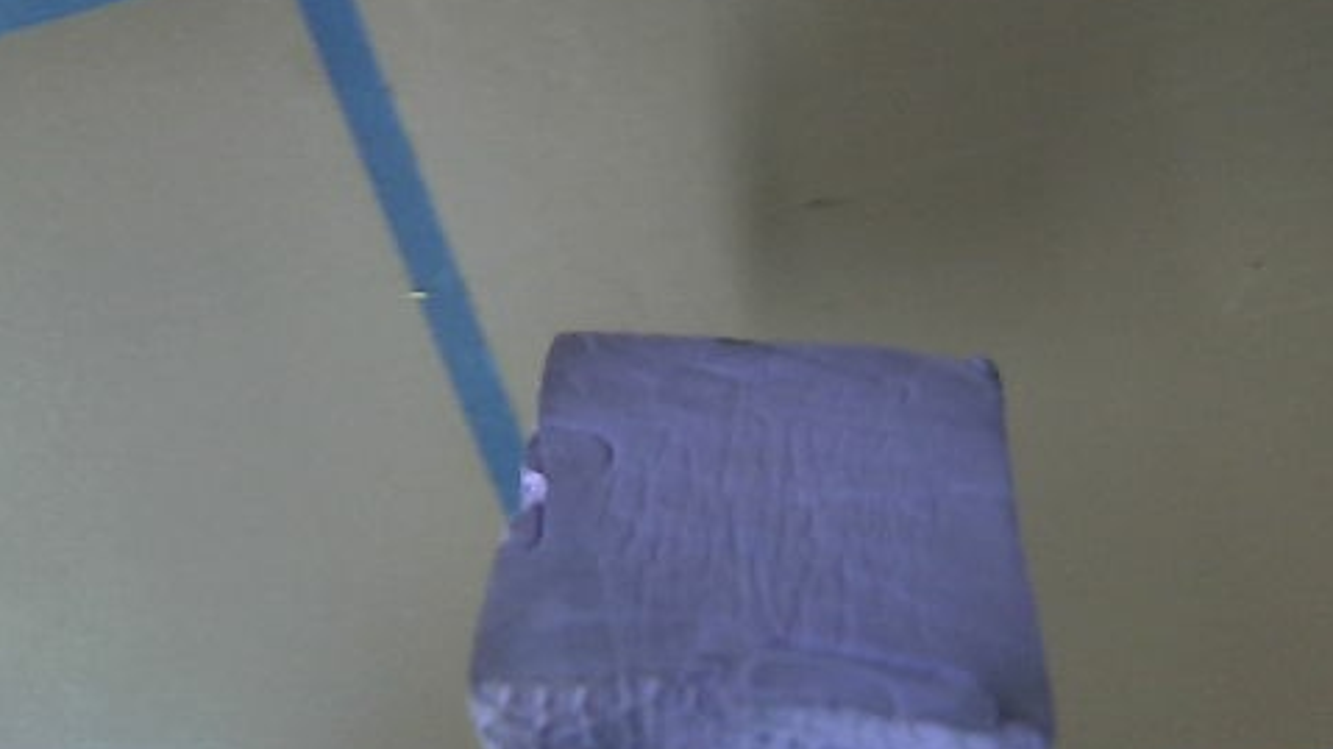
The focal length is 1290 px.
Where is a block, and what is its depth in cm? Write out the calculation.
Location: (769, 641)
Opposite edges: (474, 645), (1042, 645)
Size in pixels = 1042 − 474 = 568 px
Physical size ≈ 5.6 cm
Distance from the camera = focal length × physical size ÷ size in pixels = 1290 × 5.6 ÷ 568 = 12.7 cm
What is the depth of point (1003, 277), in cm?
23.5
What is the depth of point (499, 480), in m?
0.259
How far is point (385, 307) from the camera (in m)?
0.245
